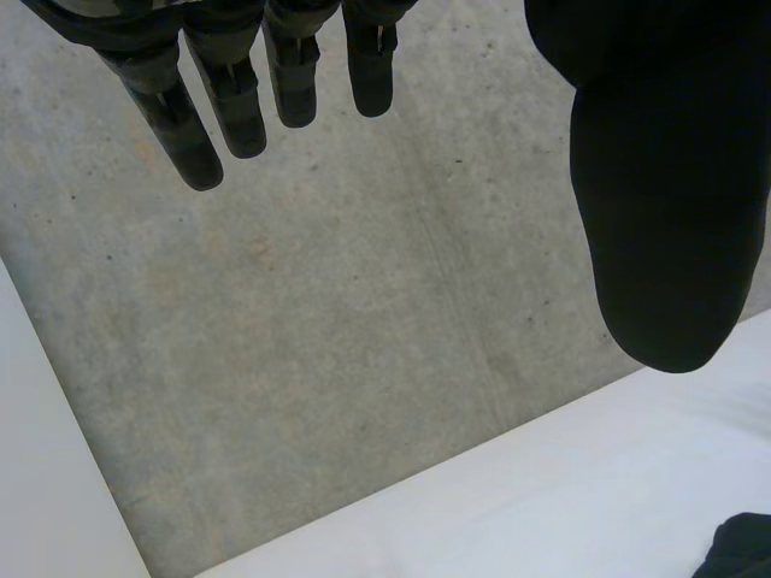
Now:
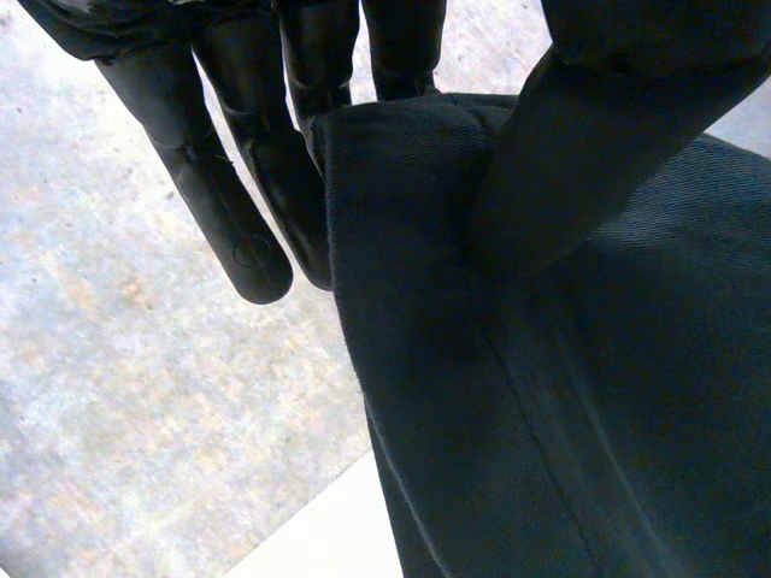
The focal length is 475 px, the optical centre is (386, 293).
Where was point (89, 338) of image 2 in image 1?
[212, 284]
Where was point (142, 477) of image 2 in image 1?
[226, 423]
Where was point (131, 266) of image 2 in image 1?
[264, 226]
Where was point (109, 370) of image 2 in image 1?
[222, 317]
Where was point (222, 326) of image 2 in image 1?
[330, 303]
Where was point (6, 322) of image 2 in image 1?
[150, 251]
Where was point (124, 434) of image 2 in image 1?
[221, 379]
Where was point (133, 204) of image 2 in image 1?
[279, 168]
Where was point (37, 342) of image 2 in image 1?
[170, 276]
